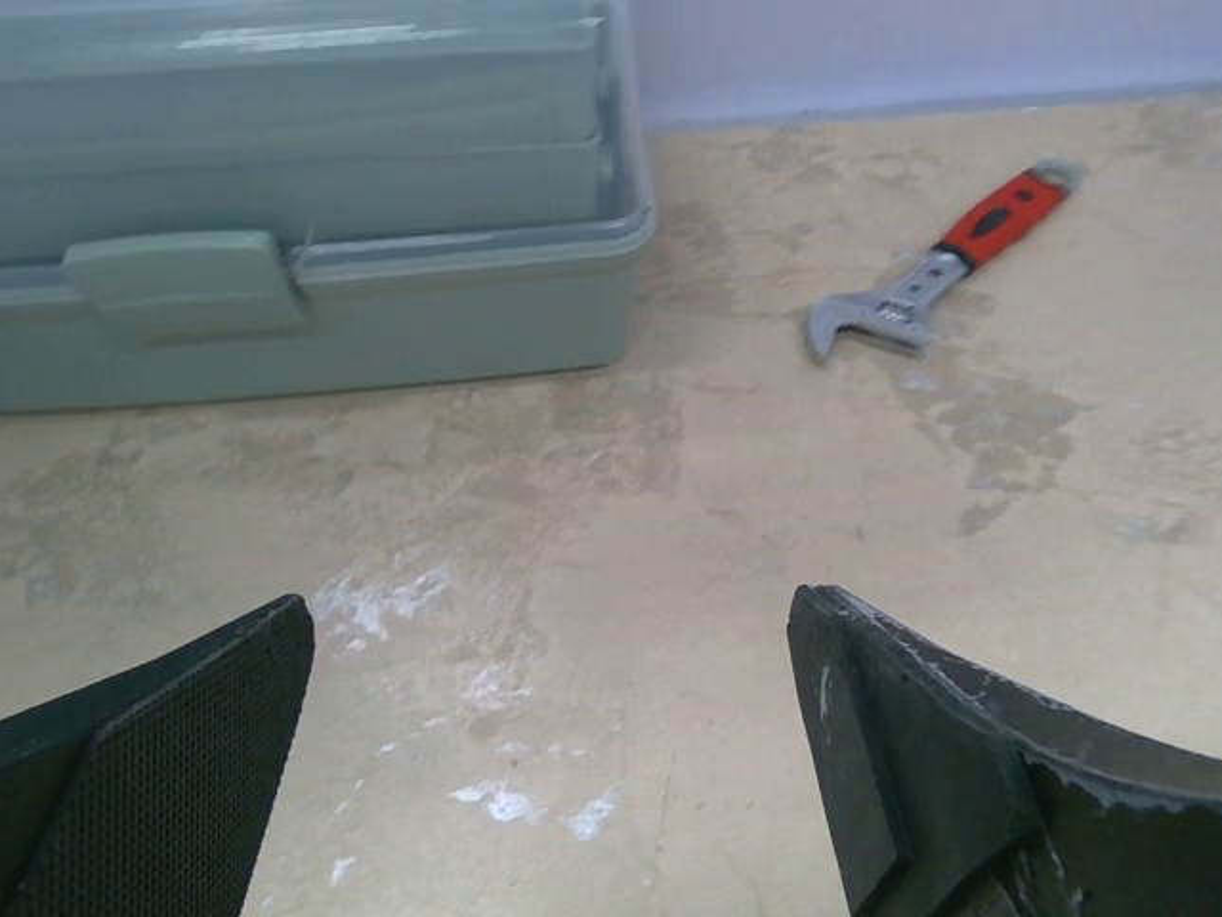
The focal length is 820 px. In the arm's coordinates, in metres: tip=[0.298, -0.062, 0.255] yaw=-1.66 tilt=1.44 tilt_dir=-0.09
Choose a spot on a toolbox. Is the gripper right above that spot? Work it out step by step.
Toolbox: pixel (151, 201)
Where the gripper would land: (595, 842)
Gap right in the image ≈ -0.188 m
Gap up in the image ≈ 0.228 m
Image right, in the arm's axes = (cos(yaw), sin(yaw)) = (cos(-1.66), sin(-1.66)) = (-0.089, -0.996)
Image up, in the arm's axes = (-sin(yaw), cos(yaw)) = (0.996, -0.089)
Move = gap right * image right + gap up * image up = -0.188 * (-0.089, -0.996) + 0.228 * (0.996, -0.089) = (0.244, 0.167) m
New position = tip + move = (0.298, -0.062) + (0.244, 0.167) = (0.542, 0.105) m
Length of the move = sqrt(0.244^2 + 0.167^2) = 0.296 m
Lined up (within 0.02 m)? 0.296 >= 0.02, so no
